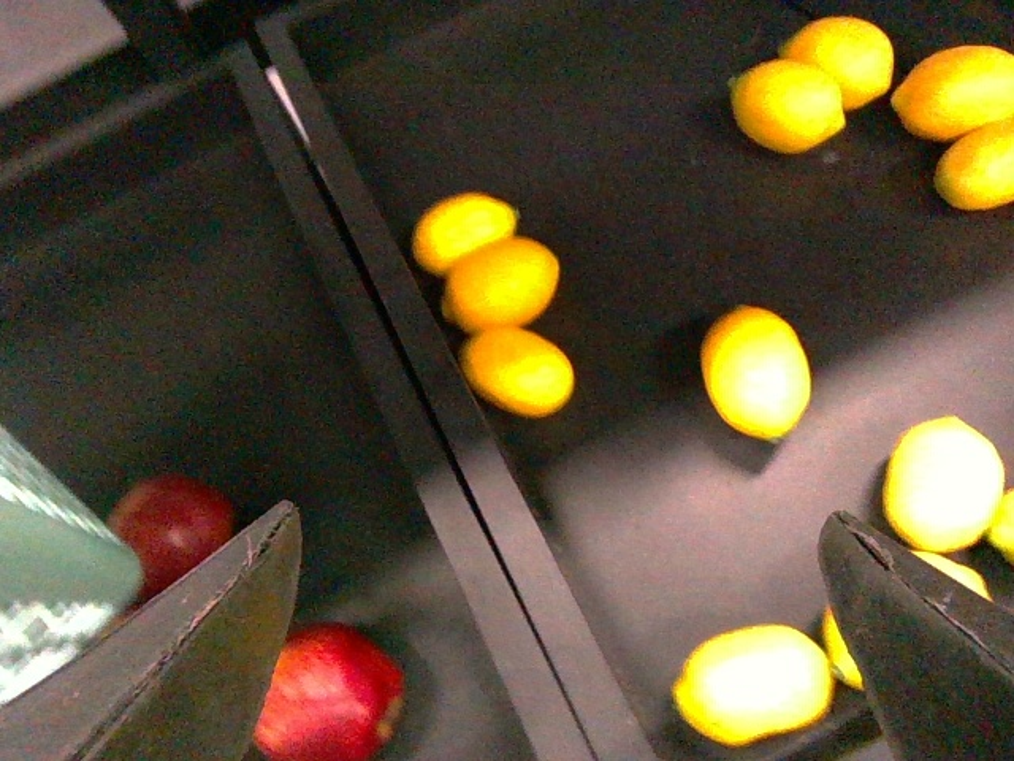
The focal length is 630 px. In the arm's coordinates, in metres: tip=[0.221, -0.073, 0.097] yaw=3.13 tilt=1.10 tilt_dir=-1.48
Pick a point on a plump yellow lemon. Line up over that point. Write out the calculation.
Plump yellow lemon: pixel (756, 370)
Going straight down, the gripper lands at: (614, 704)
Error right in the picture ~ 0.101 m
Error up in the picture ~ 0.184 m
Picture right, in the arm's axes = (cos(yaw), sin(yaw)) = (cos(3.13), sin(3.13)) = (-1.000, 0.012)
Picture up, in the arm's axes = (-sin(yaw), cos(yaw)) = (-0.012, -1.000)
Move = error right * picture right + error up * picture up = 0.101 * (-1.000, 0.012) + 0.184 * (-0.012, -1.000) = (-0.103, -0.183) m
Goal = tip + move = (0.221, -0.073) + (-0.103, -0.183) = (0.118, -0.256) m
Distance to move = sqrt((-0.103)**2 + (-0.183)**2) = 0.210 m
Lined up to begin with (within 0.02 m)? 0.210 >= 0.02, so no
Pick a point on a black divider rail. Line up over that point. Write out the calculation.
Black divider rail: pixel (461, 478)
Going straight down, the gripper lands at: (614, 704)
Error right in the picture ~ -0.084 m
Error up in the picture ~ 0.128 m
Picture right, in the arm's axes = (cos(yaw), sin(yaw)) = (cos(3.13), sin(3.13)) = (-1.000, 0.012)
Picture up, in the arm's axes = (-sin(yaw), cos(yaw)) = (-0.012, -1.000)
Move = error right * picture right + error up * picture up = -0.084 * (-1.000, 0.012) + 0.128 * (-0.012, -1.000) = (0.082, -0.129) m
Goal = tip + move = (0.221, -0.073) + (0.082, -0.129) = (0.303, -0.202) m
Distance to move = sqrt(0.082**2 + (-0.129)**2) = 0.153 m
Lined up to begin with (within 0.02 m)? 0.153 >= 0.02, so no
